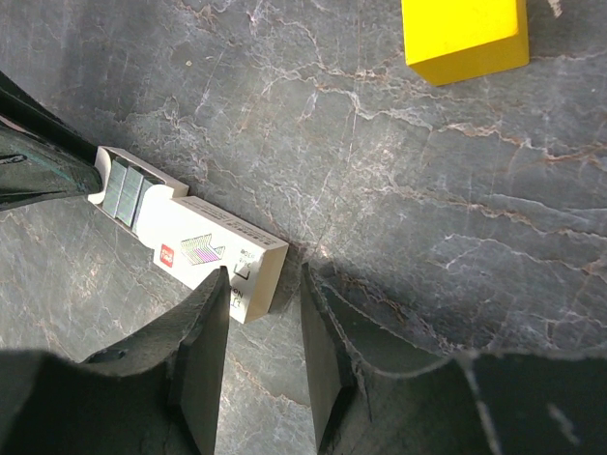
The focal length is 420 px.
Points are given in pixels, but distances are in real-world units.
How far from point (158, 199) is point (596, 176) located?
0.150 meters

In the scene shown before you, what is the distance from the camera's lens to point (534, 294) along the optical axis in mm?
117

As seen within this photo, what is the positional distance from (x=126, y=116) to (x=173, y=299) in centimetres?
9.8

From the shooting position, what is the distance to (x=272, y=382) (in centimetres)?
16.5

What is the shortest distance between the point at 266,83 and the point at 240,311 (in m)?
0.088

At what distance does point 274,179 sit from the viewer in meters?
0.161

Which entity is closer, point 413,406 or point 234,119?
point 413,406

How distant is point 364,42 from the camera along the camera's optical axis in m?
0.140

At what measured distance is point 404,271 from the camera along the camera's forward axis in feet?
0.447

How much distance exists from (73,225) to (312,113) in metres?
0.171

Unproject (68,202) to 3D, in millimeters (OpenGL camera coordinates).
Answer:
(-143, 15, -242)

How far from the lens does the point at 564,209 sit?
113 millimetres

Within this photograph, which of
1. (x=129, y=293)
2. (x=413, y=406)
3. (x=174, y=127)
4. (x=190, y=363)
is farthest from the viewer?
(x=129, y=293)

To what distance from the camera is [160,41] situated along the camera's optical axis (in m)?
0.193

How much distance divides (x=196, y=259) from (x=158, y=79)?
9.4 centimetres

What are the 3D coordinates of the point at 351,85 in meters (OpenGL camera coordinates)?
(0.016, 0.048, -0.143)

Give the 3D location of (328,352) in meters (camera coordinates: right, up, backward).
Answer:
(0.005, -0.025, -0.084)

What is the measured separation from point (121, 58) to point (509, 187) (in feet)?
0.633

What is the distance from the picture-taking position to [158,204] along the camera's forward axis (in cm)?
17.5

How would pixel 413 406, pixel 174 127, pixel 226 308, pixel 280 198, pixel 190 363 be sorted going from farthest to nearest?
pixel 174 127, pixel 280 198, pixel 226 308, pixel 190 363, pixel 413 406

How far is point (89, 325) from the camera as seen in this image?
0.235 m

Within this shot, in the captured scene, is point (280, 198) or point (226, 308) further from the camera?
point (280, 198)
